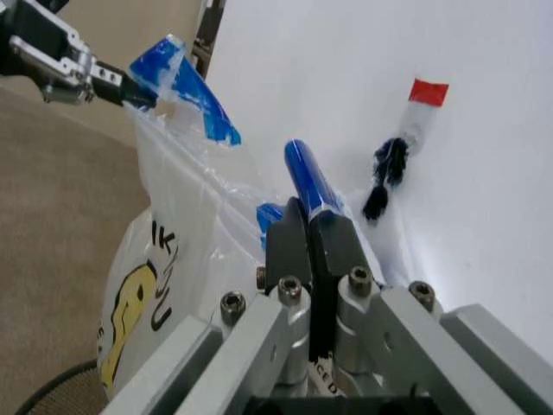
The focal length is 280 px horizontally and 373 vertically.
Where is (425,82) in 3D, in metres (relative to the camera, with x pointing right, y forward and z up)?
(0.221, 0.404, 0.139)

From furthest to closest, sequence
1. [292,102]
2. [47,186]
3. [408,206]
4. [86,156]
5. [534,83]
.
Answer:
[86,156]
[47,186]
[292,102]
[408,206]
[534,83]

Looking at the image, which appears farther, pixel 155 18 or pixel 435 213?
pixel 155 18

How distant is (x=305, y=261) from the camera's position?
101 millimetres

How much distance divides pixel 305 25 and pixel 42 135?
5.206 feet

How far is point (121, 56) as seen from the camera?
1.84m

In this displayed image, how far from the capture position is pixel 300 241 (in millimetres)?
111

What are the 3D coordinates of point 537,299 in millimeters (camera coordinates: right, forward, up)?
(277, 290, -71)

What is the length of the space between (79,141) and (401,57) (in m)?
1.84

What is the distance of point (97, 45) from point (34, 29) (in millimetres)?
1895

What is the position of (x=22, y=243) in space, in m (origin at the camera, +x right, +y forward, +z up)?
(-0.788, 0.870, -0.079)

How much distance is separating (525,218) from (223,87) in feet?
2.58

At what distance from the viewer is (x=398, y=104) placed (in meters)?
0.43

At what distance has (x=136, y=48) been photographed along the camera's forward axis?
6.073 ft

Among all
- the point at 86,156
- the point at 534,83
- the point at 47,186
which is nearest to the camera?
the point at 534,83

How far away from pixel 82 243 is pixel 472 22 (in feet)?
3.86

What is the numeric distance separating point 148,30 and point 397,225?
1.99 m

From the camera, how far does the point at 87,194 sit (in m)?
1.27

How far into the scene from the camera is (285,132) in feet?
2.07

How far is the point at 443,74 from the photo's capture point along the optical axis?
38.7 centimetres

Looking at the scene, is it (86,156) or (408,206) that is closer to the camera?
(408,206)

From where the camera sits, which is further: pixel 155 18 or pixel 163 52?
pixel 155 18

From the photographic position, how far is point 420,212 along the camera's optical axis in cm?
38.7
